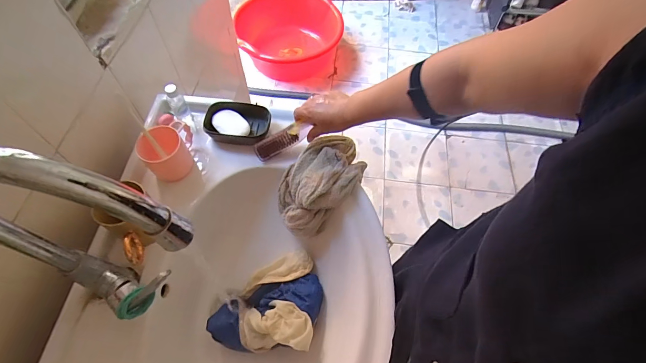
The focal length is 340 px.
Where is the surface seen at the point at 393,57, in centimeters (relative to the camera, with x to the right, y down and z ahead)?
(43.5, -76.2, 209.6)

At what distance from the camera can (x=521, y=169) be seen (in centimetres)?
163.8

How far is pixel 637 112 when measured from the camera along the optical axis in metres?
0.156

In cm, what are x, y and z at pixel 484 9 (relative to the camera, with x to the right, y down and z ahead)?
(109.3, -116.1, 230.2)

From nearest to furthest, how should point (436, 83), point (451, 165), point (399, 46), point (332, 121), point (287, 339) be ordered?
1. point (436, 83)
2. point (287, 339)
3. point (332, 121)
4. point (451, 165)
5. point (399, 46)

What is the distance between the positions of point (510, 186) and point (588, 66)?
151.3cm

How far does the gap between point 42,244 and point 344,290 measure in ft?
1.458

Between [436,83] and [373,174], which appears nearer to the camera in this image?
[436,83]

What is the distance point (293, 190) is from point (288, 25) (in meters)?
1.600

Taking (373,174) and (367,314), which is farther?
(373,174)

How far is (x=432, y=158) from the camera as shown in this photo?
1677 mm

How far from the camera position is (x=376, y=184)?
156.7 cm

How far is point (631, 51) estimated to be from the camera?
0.572ft

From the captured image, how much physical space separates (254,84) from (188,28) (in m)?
0.455

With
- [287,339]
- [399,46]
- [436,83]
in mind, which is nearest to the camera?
[436,83]

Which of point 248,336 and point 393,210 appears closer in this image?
point 248,336

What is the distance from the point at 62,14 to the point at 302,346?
2.139 feet

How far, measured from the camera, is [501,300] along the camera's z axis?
0.201 m

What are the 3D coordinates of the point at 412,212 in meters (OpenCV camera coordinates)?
(0.395, 0.139, 1.510)

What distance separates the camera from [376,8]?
7.762 ft

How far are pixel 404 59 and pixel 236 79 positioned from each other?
103.4 centimetres

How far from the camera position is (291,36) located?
2.011 m

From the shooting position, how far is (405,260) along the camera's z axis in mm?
605
